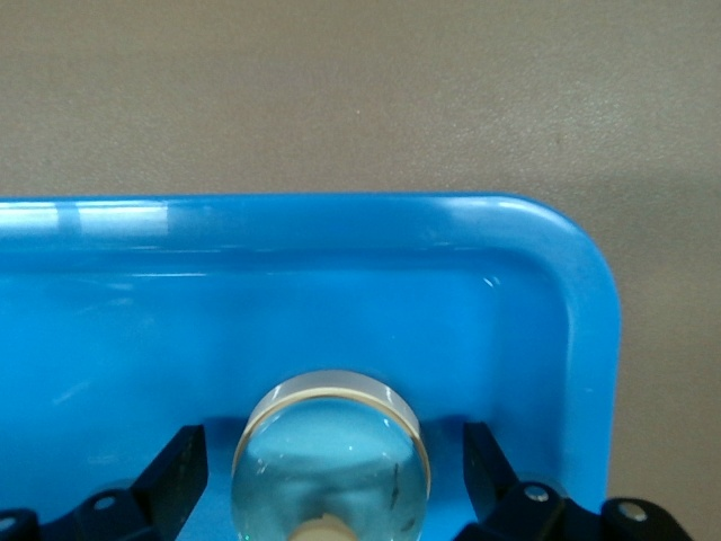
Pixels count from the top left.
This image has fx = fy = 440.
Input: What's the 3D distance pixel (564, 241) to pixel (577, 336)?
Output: 2.6 centimeters
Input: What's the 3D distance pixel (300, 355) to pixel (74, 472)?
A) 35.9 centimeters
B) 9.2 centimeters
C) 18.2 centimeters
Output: B
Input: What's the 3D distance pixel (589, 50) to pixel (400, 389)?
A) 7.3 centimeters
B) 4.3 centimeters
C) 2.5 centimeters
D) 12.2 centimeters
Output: D
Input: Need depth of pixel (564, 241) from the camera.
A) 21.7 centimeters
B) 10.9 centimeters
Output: B
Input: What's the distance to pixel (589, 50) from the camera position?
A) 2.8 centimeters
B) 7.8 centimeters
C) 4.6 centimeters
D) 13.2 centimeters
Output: D
